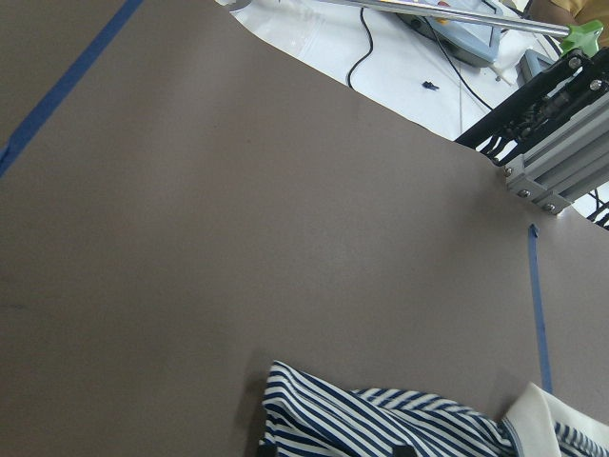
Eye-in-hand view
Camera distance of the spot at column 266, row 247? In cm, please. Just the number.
29.0
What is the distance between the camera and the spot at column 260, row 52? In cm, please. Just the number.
37.9
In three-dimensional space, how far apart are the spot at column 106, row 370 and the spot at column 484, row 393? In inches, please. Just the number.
9.7
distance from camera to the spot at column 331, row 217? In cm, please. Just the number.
32.6
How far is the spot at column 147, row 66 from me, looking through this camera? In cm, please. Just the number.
31.9
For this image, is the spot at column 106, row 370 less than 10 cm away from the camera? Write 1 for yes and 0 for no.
0
